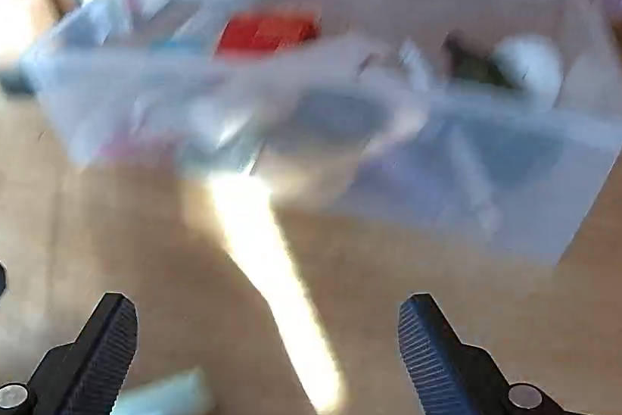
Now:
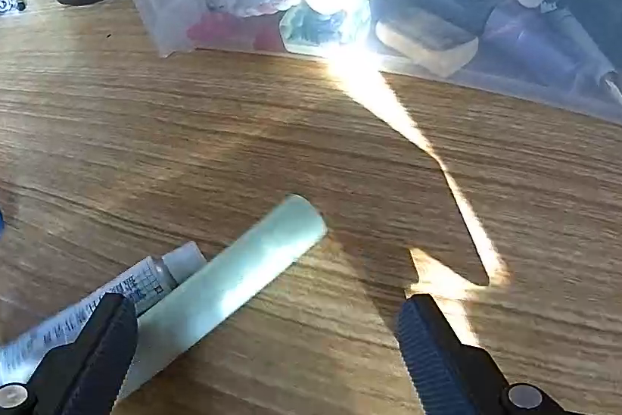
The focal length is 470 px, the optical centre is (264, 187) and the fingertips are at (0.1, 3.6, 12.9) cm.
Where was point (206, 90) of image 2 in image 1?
[114, 205]
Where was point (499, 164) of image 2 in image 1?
[360, 294]
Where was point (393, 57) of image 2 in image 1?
[276, 186]
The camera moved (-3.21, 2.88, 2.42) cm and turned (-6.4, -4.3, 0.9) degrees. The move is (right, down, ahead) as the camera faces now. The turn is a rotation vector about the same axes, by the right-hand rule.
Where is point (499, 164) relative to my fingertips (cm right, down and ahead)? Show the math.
In image 1: (360, 294)
Lens distortion: too large to triangulate
Estimated depth ≈ 14.9 cm
Right of the camera ≈ 8.2 cm
Down from the camera ≈ -0.8 cm
From the fingertips = (right, down, depth) - fingertips = (8.2, -0.8, 14.9) - (0.1, 3.6, 12.9) = (8.1, -4.4, 2.0) cm
Would closing now pinch that exact spot? no
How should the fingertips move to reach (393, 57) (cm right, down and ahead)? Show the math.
In image 1: (276, 186)
Lens distortion: too large to triangulate
Estimated depth ≈ 18.0 cm
Right of the camera ≈ 5.2 cm
Down from the camera ≈ -5.2 cm
From the fingertips = (right, down, depth) - fingertips = (5.2, -5.2, 18.0) - (0.1, 3.6, 12.9) = (5.1, -8.8, 5.1) cm
Would closing now pinch that exact spot? no
